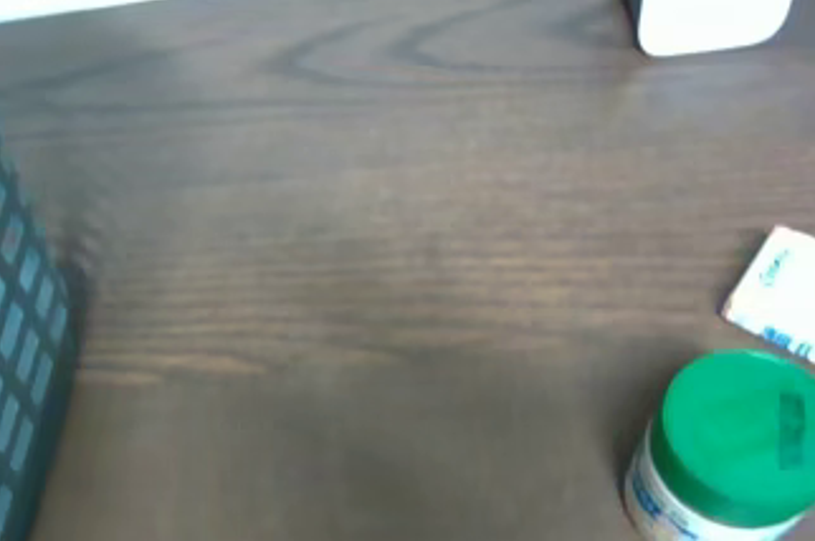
At its longest, the green-lidded jar measures roughly 4 inches.
Measured from the camera, the green-lidded jar is 12 inches away.
